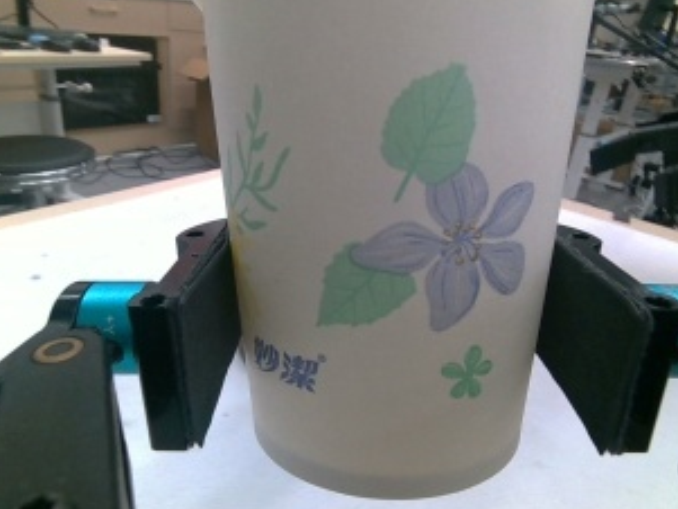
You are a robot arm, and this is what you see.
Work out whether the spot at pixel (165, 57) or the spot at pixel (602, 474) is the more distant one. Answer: the spot at pixel (165, 57)
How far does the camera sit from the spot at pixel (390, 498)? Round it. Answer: about 9cm
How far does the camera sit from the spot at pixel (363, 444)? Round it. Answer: about 8cm
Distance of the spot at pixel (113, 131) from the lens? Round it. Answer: about 258cm
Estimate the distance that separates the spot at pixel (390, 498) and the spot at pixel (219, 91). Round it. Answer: about 8cm
